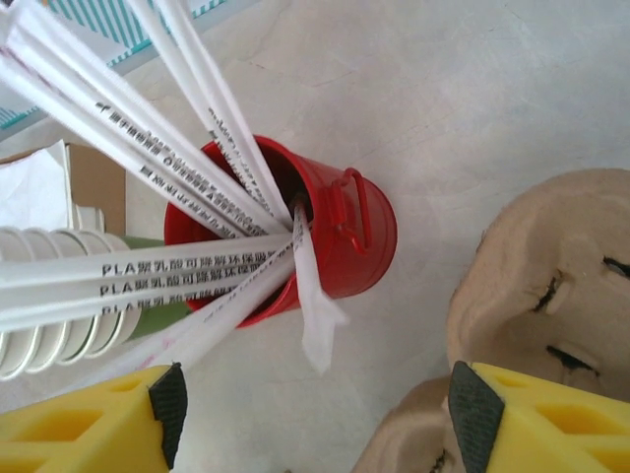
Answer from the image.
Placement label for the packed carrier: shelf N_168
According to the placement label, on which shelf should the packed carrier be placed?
Shelf N_168

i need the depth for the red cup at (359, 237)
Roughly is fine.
Estimated at 195 mm.

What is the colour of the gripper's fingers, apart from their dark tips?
The gripper's fingers are yellow.

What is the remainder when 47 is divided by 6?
Five

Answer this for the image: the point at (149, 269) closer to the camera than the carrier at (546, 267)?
nope

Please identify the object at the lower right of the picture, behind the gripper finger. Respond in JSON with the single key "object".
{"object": "molded pulp cup carrier"}

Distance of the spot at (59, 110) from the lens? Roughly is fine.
About 169 mm.

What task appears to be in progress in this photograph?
Preparing takeaway drink supplies

